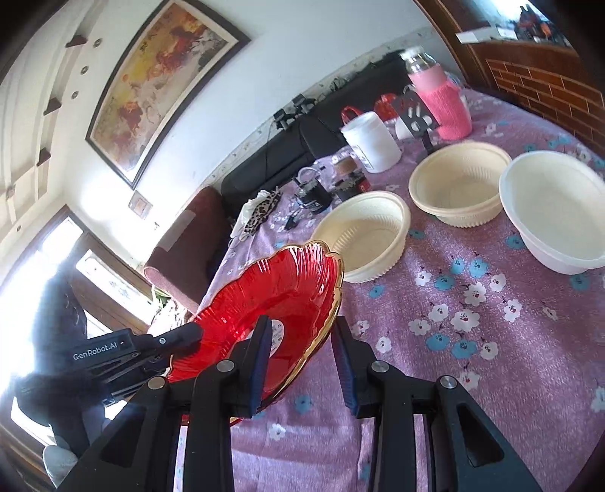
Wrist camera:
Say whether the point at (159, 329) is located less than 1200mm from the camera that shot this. no
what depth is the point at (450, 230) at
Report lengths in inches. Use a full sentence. In camera coordinates, the point at (450, 230) has a depth of 9.2in.
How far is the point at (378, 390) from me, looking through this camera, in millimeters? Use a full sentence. Looking through the camera, the point at (378, 390) is about 67mm away.
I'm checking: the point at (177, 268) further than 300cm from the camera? no
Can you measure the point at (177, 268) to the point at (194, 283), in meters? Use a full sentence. A string stretched from the point at (177, 268) to the point at (194, 283) would measure 0.165m.
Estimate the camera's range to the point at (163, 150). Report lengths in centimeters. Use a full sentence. The point at (163, 150) has a depth from the camera of 170.5cm.
